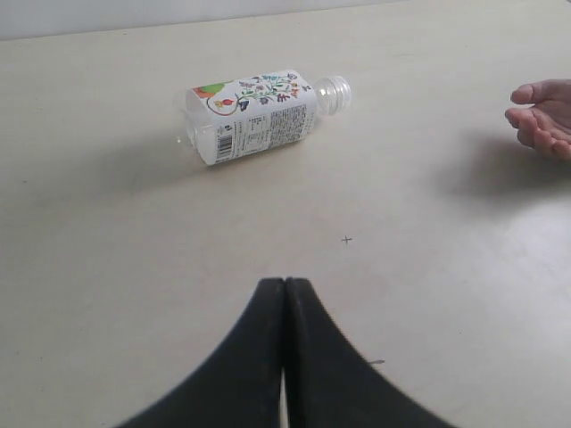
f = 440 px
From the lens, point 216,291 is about 0.335 m away.
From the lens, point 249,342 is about 0.083 m away.
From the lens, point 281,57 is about 0.572 m away.
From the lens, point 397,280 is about 0.365 m away.
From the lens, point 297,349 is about 0.084 m away.
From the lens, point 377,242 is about 0.388 m away.
